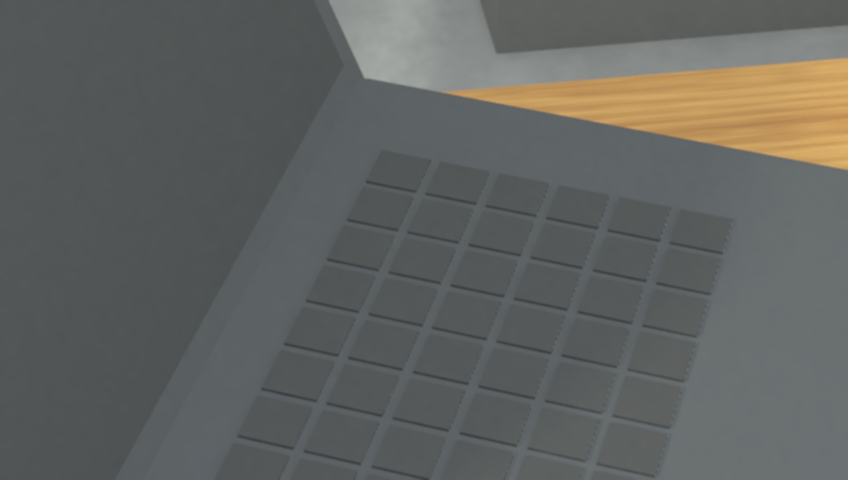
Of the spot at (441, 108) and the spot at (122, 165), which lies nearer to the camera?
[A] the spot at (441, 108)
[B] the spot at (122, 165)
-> B
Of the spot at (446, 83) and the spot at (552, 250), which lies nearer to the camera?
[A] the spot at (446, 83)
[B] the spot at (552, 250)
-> B
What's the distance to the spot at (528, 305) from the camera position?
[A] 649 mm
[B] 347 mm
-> A
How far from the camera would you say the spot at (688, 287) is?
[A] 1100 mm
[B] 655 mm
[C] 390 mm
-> B
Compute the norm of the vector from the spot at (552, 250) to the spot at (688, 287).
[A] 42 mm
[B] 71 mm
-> A
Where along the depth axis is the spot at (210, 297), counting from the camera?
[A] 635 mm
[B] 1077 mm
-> A
